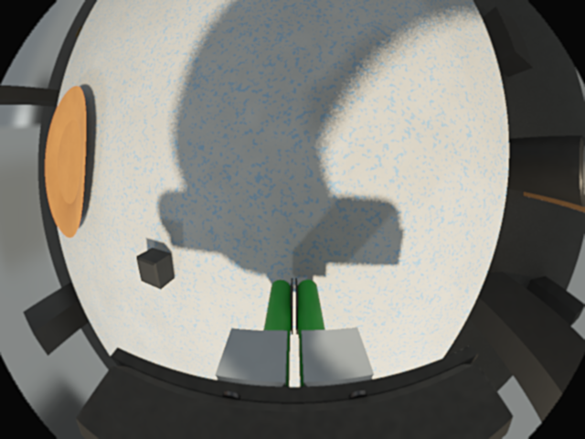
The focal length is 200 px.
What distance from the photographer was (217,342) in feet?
0.451

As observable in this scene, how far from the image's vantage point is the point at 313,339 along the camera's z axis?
6.0cm

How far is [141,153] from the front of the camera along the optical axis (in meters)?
0.107

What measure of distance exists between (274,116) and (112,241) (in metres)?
0.175

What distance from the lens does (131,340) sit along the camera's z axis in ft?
0.557

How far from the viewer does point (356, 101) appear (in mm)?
87

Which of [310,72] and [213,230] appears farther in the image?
[213,230]

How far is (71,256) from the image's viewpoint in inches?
6.12

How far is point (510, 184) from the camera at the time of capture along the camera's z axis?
0.592ft

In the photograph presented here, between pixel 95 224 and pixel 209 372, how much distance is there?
0.629 feet

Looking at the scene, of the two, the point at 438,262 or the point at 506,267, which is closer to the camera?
the point at 438,262

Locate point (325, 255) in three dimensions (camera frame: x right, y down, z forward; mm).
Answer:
(18, 20, 108)

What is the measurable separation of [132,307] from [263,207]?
0.613 ft

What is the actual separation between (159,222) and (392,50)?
184 mm

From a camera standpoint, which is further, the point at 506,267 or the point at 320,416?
the point at 506,267

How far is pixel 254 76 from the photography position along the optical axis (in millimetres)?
89

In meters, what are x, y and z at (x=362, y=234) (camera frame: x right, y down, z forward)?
(0.038, 0.008, 0.103)
